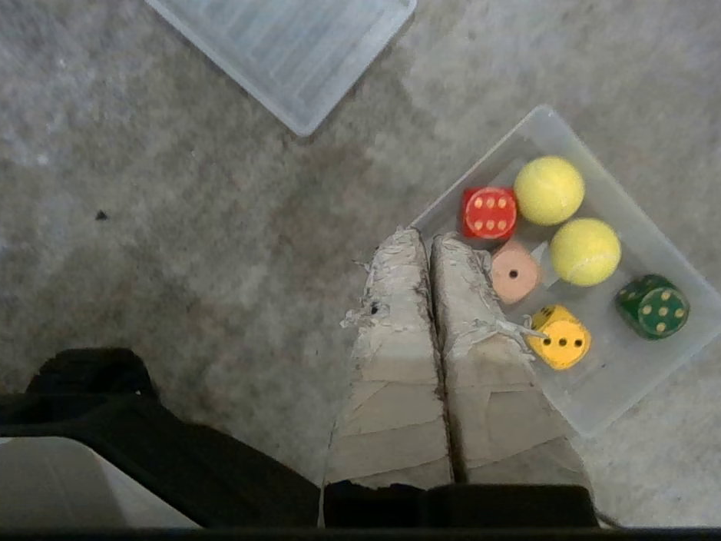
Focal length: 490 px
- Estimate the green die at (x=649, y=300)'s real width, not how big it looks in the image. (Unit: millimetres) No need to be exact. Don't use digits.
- sixty-one millimetres
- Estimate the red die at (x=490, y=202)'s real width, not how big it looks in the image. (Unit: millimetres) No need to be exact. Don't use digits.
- forty-nine millimetres
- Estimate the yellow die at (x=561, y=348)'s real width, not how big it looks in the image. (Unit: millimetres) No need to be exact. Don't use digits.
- sixty millimetres
